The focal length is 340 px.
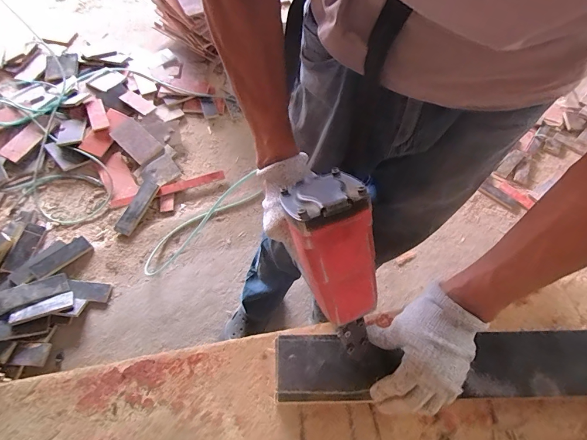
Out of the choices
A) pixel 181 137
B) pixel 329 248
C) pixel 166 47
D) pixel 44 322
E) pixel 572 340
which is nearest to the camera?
pixel 329 248

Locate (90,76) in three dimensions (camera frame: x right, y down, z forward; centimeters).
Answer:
(-99.2, -70.3, 167.3)

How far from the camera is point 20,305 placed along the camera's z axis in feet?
3.579

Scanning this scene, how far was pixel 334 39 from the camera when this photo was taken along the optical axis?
0.386 metres

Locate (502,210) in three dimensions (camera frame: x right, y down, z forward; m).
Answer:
(0.849, -0.037, 1.392)

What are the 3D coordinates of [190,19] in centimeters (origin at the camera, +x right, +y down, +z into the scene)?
(-43.7, -85.5, 145.5)

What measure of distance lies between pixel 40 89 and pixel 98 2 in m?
0.848

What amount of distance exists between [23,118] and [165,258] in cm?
96.8

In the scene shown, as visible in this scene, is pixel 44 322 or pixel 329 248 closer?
pixel 329 248

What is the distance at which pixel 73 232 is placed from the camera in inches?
50.59

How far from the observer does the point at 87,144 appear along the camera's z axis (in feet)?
4.805

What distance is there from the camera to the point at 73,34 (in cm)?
191.5

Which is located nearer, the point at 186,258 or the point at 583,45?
the point at 583,45

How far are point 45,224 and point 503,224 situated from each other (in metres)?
1.766

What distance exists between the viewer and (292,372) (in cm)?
42.8

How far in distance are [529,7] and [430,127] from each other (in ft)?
0.760

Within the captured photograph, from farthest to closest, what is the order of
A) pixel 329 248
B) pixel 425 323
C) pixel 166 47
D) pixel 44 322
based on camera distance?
pixel 166 47, pixel 44 322, pixel 425 323, pixel 329 248

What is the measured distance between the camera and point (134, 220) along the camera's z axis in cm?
130.2

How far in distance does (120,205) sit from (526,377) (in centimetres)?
137.9

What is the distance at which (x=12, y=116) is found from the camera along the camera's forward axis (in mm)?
1523

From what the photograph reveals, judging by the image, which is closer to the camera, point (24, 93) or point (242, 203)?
point (242, 203)

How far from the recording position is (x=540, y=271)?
31.8cm

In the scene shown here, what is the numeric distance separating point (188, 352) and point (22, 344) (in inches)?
35.22
